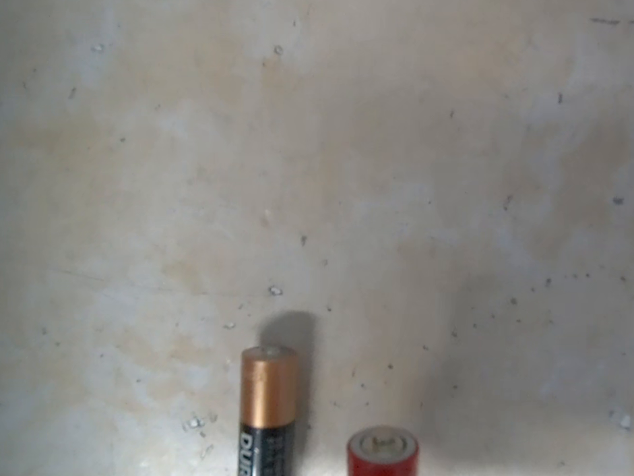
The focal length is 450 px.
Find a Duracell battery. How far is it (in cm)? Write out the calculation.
Pixel: (270, 363)
Endpoints: (238, 449), (291, 451)
Apparent size = √((291 − 238)² + (451 − 449)²) = 53 px
True size ≈ 1.3 cm
Distance from the camera = focal length × true size / apparent size = 450 × 1.3 / 53 = 11.0 cm
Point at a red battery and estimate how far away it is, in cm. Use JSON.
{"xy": [382, 448], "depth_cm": 8.0}
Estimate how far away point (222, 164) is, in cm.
11.4
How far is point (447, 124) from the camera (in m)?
0.11
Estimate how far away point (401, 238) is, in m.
0.12
